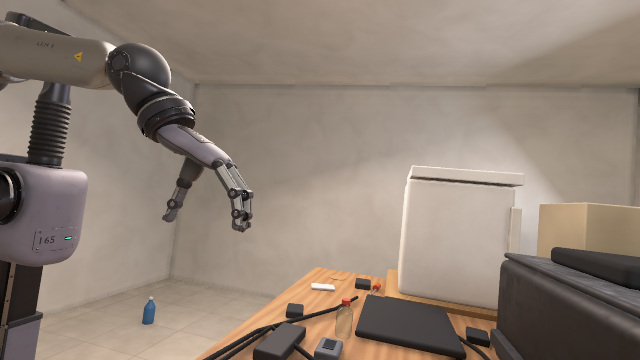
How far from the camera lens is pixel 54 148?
2.316 feet

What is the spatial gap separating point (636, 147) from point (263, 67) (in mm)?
3747

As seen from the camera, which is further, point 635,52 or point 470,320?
point 635,52

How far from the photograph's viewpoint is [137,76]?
34.5cm

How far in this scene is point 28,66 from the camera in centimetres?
38.0

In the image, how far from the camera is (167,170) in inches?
147.41

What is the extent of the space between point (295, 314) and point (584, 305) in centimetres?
91.3

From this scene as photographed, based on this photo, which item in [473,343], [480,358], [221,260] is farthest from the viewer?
[221,260]

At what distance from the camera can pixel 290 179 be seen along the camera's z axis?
3640 mm

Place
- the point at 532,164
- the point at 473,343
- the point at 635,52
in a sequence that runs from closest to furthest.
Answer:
1. the point at 473,343
2. the point at 635,52
3. the point at 532,164

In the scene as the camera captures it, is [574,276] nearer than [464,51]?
Yes

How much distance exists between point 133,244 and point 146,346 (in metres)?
1.447

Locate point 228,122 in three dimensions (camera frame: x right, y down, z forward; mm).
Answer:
(-1186, -745, 3913)

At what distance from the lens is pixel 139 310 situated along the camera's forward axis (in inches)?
112.30

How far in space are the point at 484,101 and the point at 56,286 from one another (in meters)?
4.421

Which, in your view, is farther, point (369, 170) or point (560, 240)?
point (369, 170)

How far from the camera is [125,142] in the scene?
3138 millimetres

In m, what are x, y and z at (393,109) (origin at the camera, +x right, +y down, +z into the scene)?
(0.832, -0.798, 3.416)

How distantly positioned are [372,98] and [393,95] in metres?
0.236

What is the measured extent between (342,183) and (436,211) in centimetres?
193.5

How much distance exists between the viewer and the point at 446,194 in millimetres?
1580

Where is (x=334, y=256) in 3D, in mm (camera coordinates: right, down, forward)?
(165, 869, 3432)

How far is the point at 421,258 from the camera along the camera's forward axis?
1582mm
